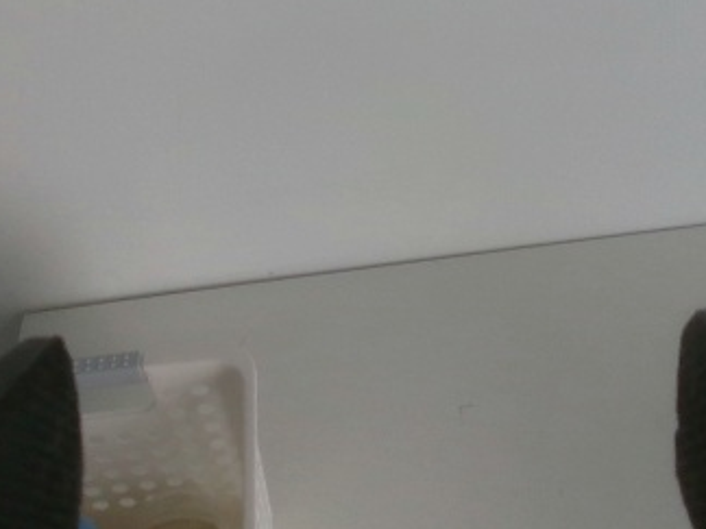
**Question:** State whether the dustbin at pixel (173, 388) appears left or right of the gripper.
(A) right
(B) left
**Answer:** (B) left

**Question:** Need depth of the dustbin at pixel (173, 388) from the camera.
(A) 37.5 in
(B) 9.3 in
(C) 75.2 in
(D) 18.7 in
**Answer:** (D) 18.7 in

